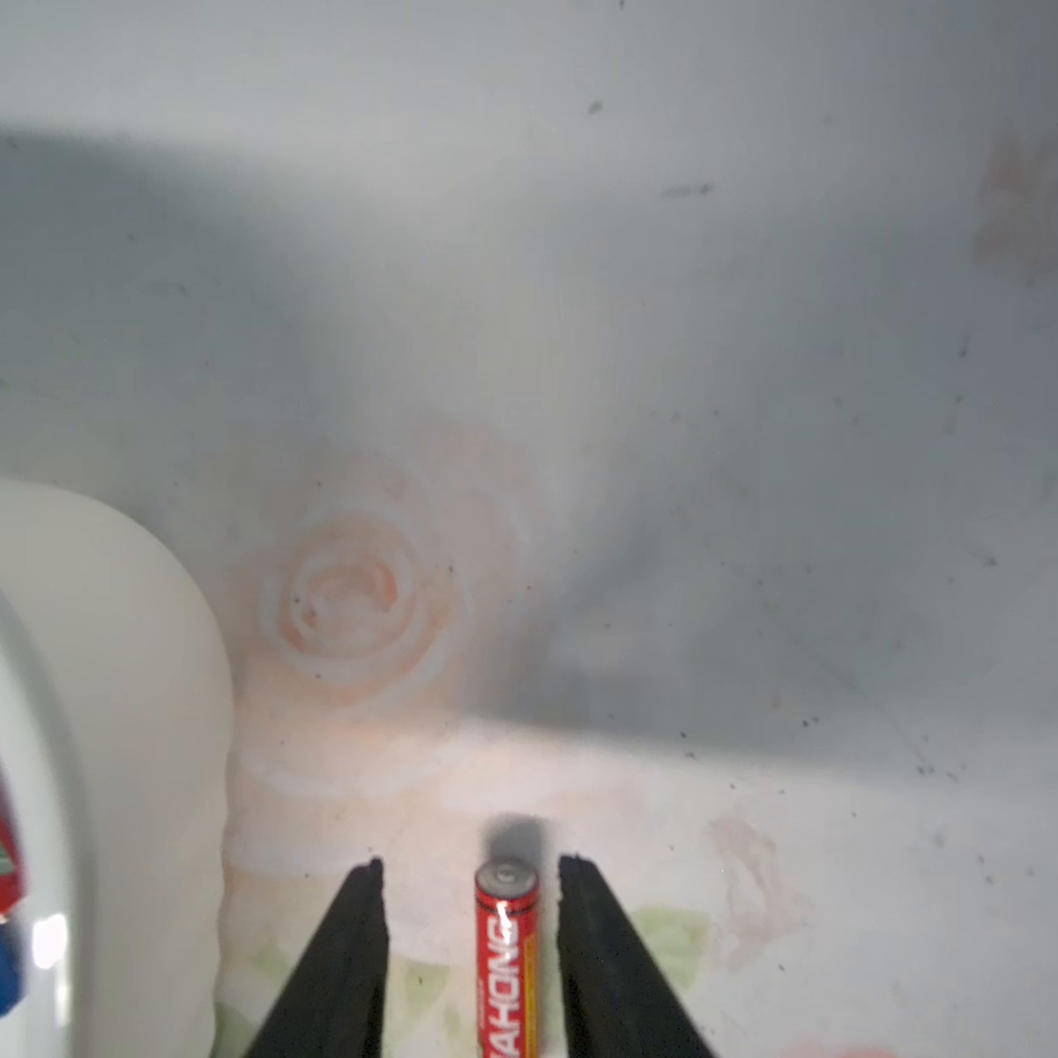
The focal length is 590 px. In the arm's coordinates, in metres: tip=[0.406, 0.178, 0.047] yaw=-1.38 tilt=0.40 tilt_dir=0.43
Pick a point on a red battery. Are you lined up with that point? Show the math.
Red battery: at (504, 953)
Going straight down, the gripper lands at: (469, 782)
Error right in the image ≈ 0.008 m
Error up in the image ≈ -0.027 m
Image right, in the arm's axes = (cos(yaw), sin(yaw)) = (cos(-1.38), sin(-1.38)) = (0.190, -0.982)
Image up, in the arm's axes = (-sin(yaw), cos(yaw)) = (0.982, 0.190)
Move = error right × image right + error up × image up = 0.008 × (0.190, -0.982) + (-0.027) × (0.982, 0.190) = (-0.025, -0.013) m
New position = tip + move = (0.406, 0.178) + (-0.025, -0.013) = (0.381, 0.165) m
Length of the move = √((-0.025)² + (-0.013)²) = 0.028 m
Lined up (within 0.02 m)? 0.028 ≥ 0.02, so no
